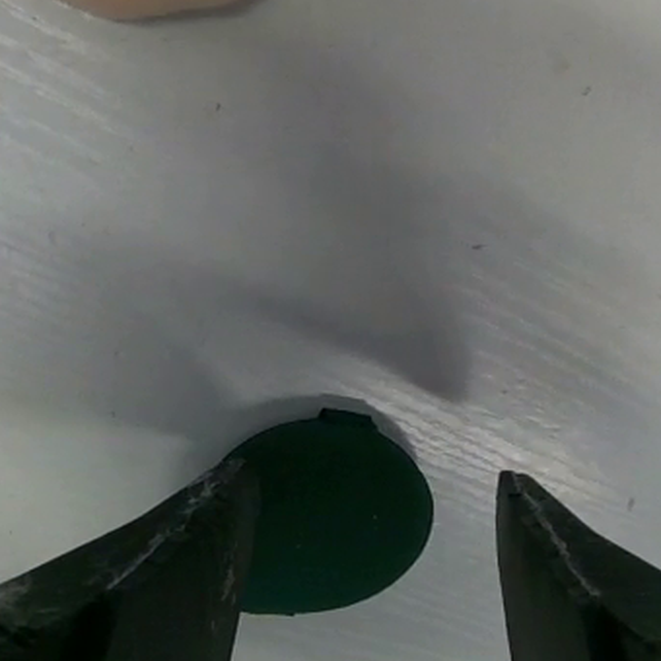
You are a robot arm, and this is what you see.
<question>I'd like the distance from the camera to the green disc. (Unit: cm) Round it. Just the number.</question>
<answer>17</answer>
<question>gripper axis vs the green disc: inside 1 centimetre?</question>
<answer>no</answer>
